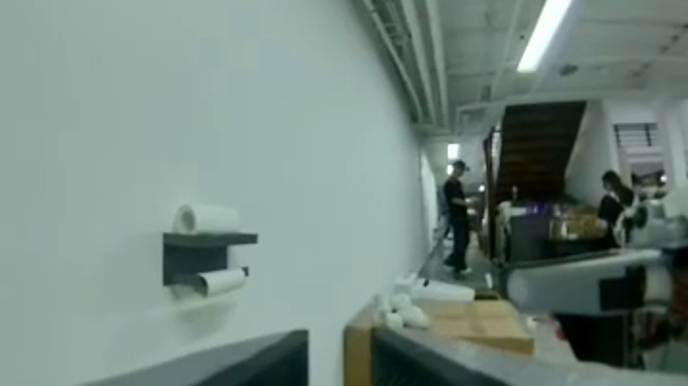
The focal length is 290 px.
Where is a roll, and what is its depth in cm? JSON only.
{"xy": [195, 217], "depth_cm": 44.6}
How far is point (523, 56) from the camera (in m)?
2.081
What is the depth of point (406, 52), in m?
2.266
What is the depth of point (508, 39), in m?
2.062
